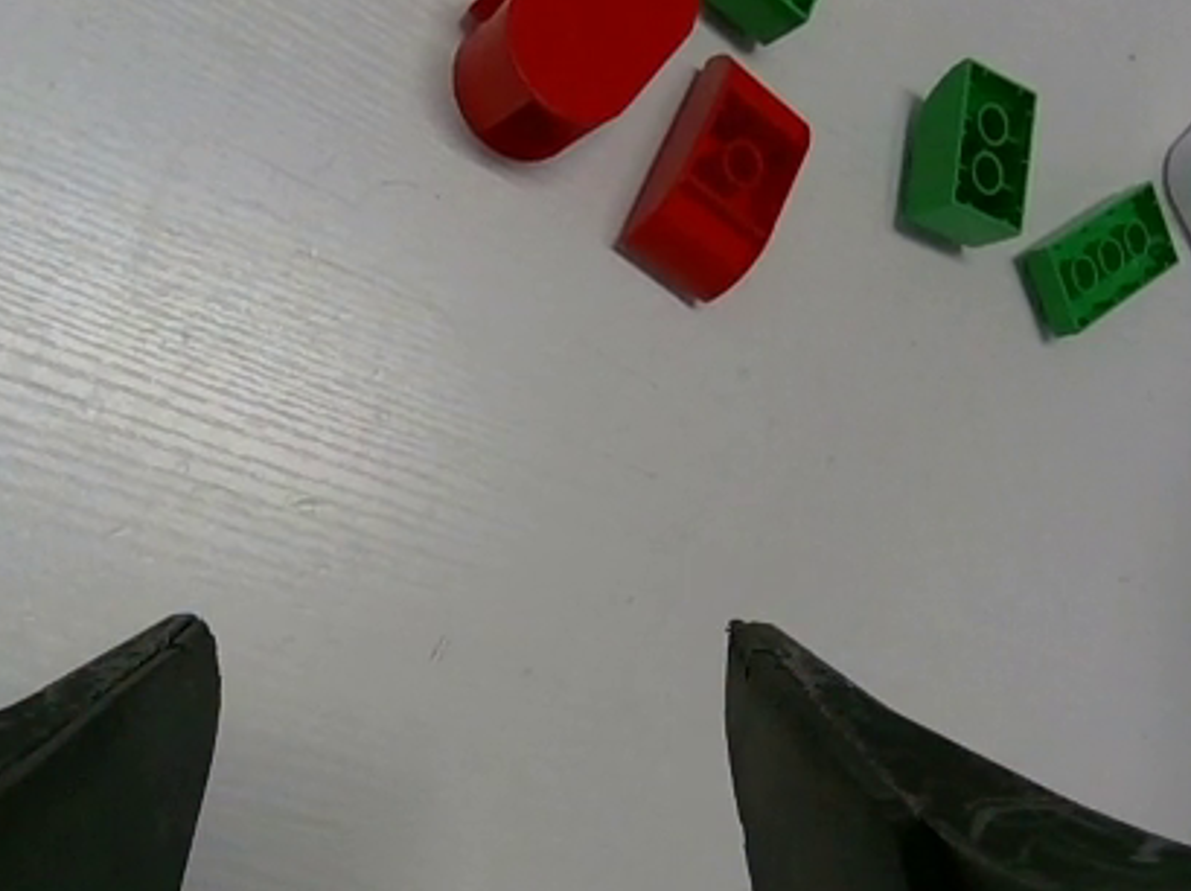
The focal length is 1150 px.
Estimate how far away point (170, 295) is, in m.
0.260
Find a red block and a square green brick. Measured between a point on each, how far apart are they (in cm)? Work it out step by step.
Red block: at (726, 164), depth ≈ 30.4 cm
Square green brick: at (974, 129), depth ≈ 34.9 cm
Gap across the image ≈ 8.8 cm
Depth gap = 34.9 − 30.4 = 4.5 cm
Straight-line distance = √(gap across the image² + depth gap²) = √(8.8² + 4.5²) = 9.9 cm
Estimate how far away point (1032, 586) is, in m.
0.385
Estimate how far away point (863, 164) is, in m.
0.355
